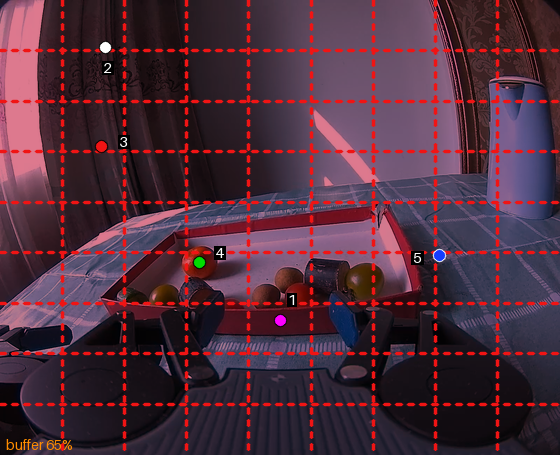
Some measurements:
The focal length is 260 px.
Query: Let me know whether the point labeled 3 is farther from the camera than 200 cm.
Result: no
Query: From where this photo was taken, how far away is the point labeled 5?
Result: approximately 25.7 cm
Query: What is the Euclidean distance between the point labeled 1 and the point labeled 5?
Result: approximately 19.7 cm
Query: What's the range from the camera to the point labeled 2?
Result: approximately 70.0 cm
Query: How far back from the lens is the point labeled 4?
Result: approximately 30.1 cm
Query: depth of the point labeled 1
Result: approximately 19.2 cm
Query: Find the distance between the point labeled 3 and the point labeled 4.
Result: approximately 83.5 cm
